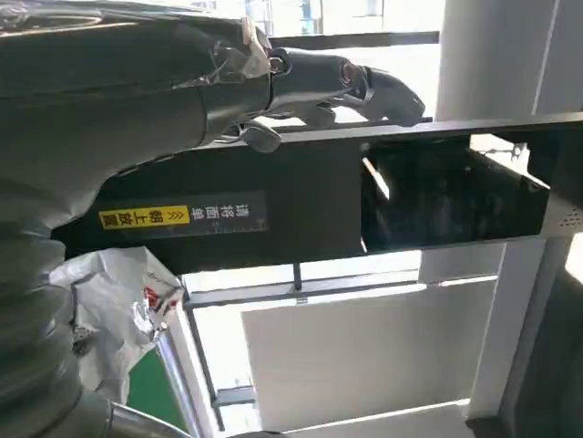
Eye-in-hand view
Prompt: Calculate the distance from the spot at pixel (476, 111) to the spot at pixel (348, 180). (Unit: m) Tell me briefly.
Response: Approximately 1.92 meters.

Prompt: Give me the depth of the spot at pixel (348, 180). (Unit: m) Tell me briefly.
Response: About 0.41 meters.

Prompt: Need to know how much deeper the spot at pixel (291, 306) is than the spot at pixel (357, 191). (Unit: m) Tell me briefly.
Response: Just about 2.10 meters.

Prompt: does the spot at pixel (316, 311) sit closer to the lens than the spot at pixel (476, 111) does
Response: No

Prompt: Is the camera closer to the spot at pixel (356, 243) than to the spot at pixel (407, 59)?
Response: Yes

